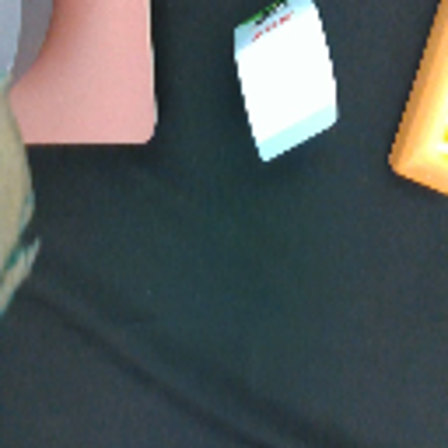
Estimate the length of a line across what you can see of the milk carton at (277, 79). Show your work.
True size ≈ 5.1 cm
Endpoints: (241, 88), (330, 68)
Size in the image = √((330 - 241)² + (88 - 68)²) = 91 px
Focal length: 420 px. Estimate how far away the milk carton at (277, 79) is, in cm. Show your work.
Distance = focal length · true size / size in the image = 420 · 5.1 / 91 = 23.5 cm
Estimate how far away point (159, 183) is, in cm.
32.3
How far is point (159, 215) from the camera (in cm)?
33.0
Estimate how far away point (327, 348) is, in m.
0.37
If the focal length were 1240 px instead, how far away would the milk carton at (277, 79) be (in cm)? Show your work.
Distance = focal length · true size / size in the image = 1240 · 5.1 / 91 = 69.5 cm
